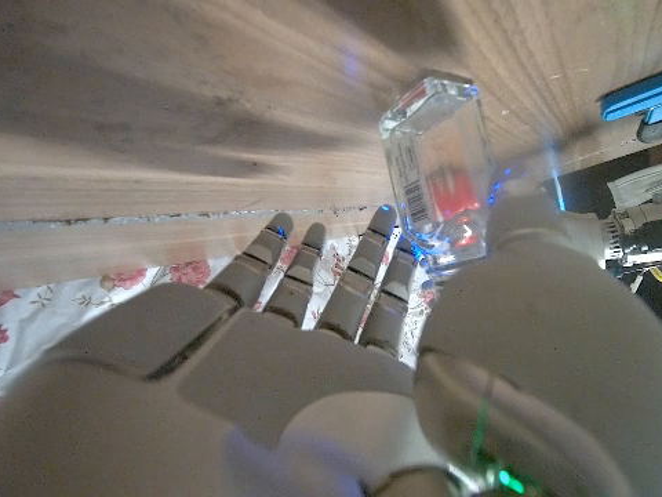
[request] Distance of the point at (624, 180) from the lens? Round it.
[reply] Somewhere near 85 centimetres.
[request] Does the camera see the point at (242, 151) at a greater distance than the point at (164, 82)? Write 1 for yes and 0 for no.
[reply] 1
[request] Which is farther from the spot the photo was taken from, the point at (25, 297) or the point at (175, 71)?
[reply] That's the point at (25, 297).
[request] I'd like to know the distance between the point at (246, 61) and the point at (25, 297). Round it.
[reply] That's roughly 43 centimetres.
